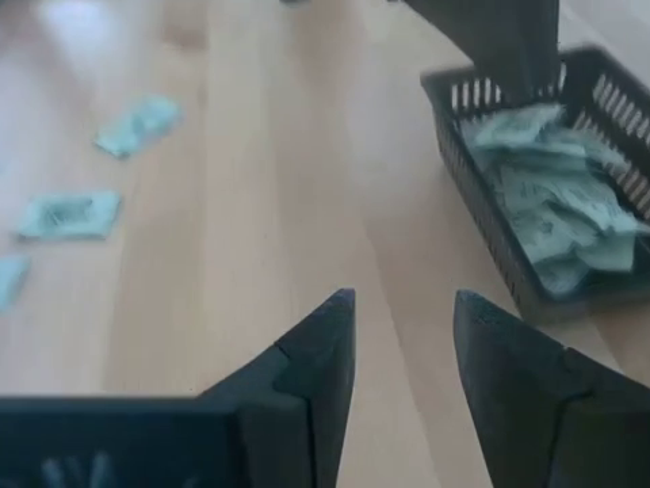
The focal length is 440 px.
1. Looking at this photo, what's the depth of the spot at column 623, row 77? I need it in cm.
22.7 centimetres
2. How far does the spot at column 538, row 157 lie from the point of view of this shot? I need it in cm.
21.8 centimetres
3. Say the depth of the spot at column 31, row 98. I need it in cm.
38.1 centimetres
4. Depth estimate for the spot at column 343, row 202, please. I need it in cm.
26.8 centimetres
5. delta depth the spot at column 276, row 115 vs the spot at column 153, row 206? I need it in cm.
4.3 centimetres
